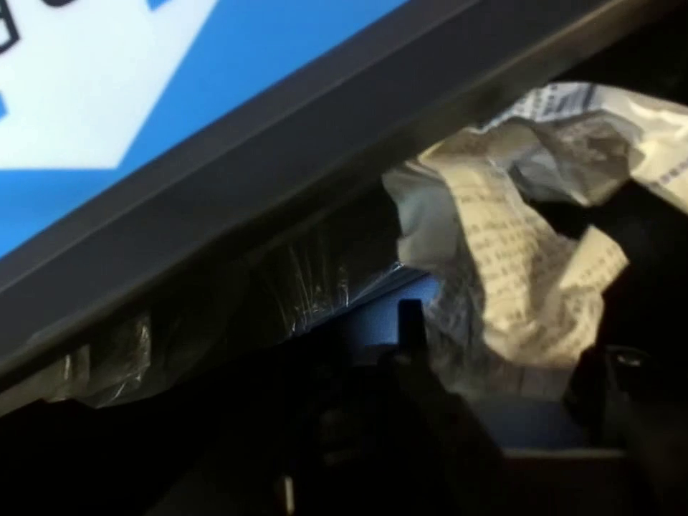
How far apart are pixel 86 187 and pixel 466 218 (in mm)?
92

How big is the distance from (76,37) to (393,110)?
83mm

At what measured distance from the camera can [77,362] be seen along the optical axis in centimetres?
28.5

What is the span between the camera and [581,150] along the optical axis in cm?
12.0

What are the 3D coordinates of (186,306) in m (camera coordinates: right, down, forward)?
(-0.111, 0.034, 0.384)

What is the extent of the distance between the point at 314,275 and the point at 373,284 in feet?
0.203

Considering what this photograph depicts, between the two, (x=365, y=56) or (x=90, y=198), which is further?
(x=90, y=198)

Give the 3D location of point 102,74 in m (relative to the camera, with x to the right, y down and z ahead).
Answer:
(-0.058, -0.044, 0.132)

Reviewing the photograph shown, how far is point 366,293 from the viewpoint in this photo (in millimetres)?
526

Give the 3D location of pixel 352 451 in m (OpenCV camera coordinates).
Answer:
(0.002, 0.044, 0.119)

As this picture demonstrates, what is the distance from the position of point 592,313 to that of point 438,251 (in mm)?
42

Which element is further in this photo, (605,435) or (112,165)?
(112,165)

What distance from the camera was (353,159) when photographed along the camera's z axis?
114 millimetres

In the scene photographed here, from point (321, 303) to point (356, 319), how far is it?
0.047 m

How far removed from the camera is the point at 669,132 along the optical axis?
110 millimetres

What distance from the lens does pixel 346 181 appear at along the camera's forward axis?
0.389 feet

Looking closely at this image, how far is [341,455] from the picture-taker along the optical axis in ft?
0.388

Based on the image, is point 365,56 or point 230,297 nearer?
point 365,56

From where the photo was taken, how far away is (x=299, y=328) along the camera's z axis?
1.780 ft

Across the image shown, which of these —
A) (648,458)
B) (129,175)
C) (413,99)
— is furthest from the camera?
(129,175)

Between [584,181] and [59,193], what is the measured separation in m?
0.129

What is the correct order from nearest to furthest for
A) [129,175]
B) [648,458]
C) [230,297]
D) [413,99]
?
[648,458], [413,99], [129,175], [230,297]

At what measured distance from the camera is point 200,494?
0.281 ft
